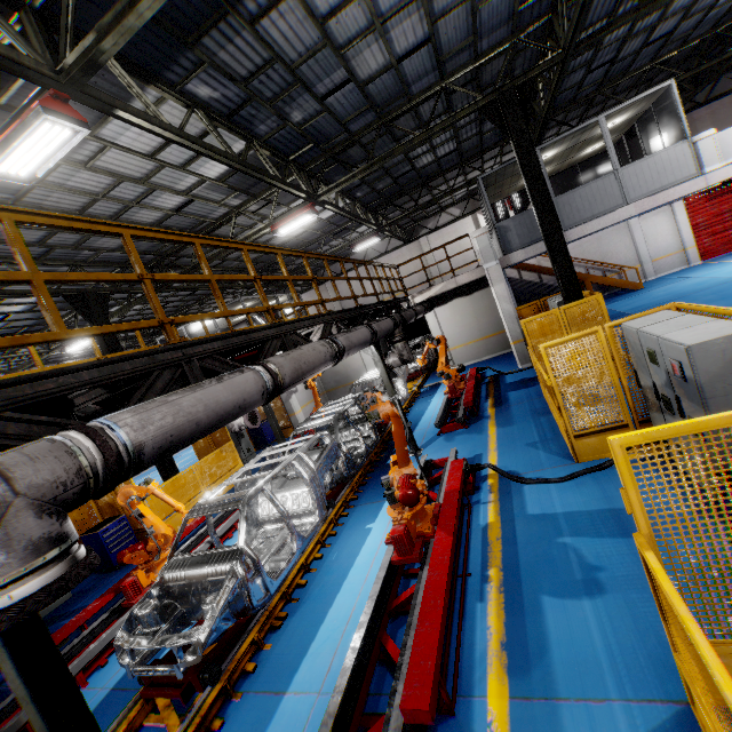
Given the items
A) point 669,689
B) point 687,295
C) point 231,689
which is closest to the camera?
point 669,689

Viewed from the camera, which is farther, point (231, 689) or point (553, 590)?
point (231, 689)

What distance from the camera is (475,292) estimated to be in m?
17.6

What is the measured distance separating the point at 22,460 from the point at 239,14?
740 centimetres

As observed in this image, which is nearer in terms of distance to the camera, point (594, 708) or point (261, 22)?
point (594, 708)

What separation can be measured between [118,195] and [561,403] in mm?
11533

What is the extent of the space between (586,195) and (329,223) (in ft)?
36.4

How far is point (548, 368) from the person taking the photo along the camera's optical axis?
6.33 metres

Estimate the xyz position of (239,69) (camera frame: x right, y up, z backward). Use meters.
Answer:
(-2.46, 5.78, -7.13)

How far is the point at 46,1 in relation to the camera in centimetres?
471

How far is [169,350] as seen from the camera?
3.77 m

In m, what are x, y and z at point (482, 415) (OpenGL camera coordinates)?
(3.39, -1.45, -10.69)

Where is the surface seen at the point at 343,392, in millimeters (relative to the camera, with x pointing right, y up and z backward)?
(-1276, -1538, -20938)

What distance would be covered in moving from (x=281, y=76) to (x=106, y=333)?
734 centimetres

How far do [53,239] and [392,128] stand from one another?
417 inches

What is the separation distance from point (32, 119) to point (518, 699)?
337 inches

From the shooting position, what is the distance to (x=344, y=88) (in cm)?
889

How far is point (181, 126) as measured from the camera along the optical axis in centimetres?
684

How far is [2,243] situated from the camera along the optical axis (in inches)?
375

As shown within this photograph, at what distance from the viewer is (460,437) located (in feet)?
31.9

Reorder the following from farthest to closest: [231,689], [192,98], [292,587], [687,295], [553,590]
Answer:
[687,295] → [192,98] → [292,587] → [231,689] → [553,590]

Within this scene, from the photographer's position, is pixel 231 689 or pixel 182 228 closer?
pixel 231 689

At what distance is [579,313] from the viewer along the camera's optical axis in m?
9.54
